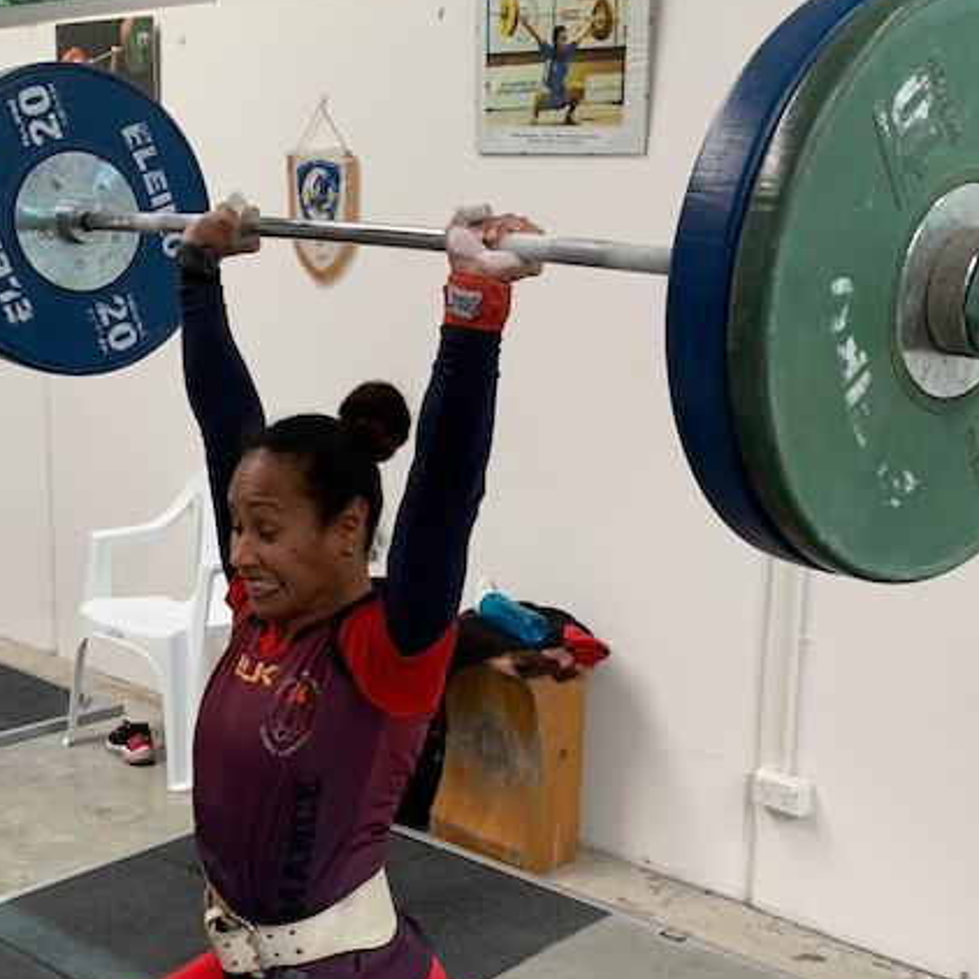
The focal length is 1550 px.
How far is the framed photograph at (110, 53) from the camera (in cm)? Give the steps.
Opposite edges: (55, 58), (159, 58)
True size ≈ 26.0 cm
Size in the image = 159 − 55 = 104 px
Depth = focal length × true size / size in the image = 1550 × 26.0 / 104 = 387.5 cm
